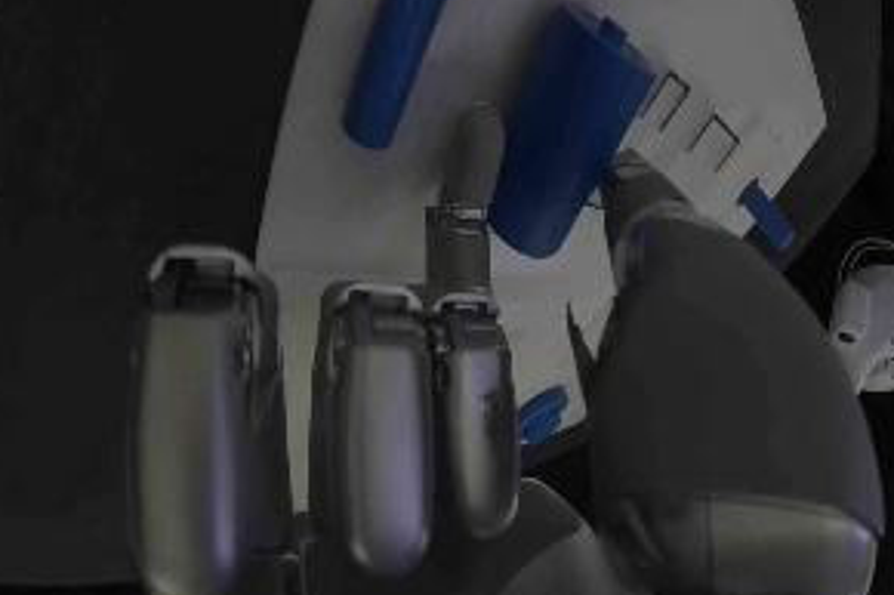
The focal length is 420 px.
So how far away from us is the thick blue cylinder at 584,84 in this picture?
(A) 52 millimeters
(B) 108 millimeters
(C) 226 millimeters

(B) 108 millimeters

What's the grasp width for the thick blue cylinder at 584,84?
(A) 31 millimeters
(B) 20 millimeters

(A) 31 millimeters

